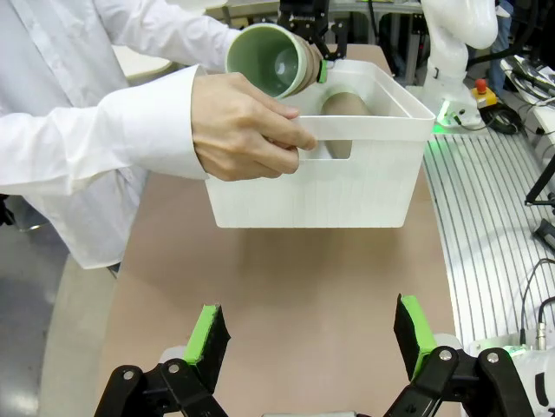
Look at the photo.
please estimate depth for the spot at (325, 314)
Approx. 18.5 inches
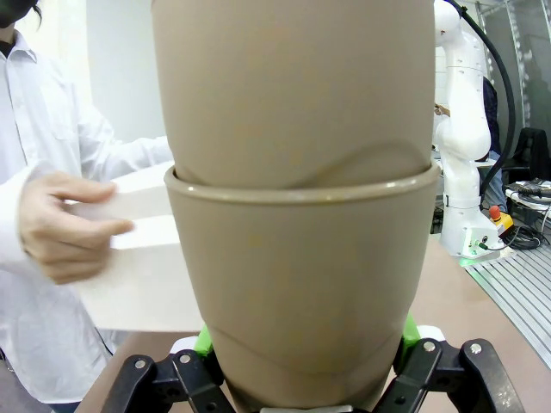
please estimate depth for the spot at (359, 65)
Approx. 1.9 inches
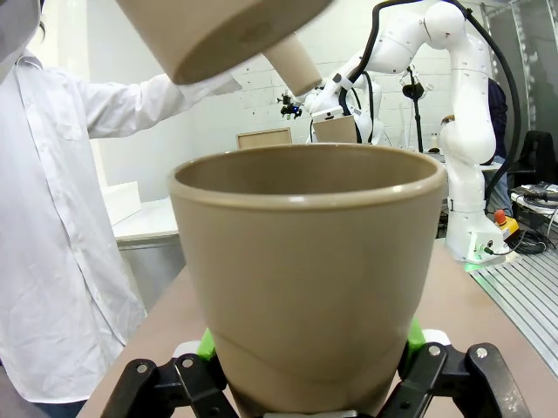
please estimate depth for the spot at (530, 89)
Approx. 102.4 inches
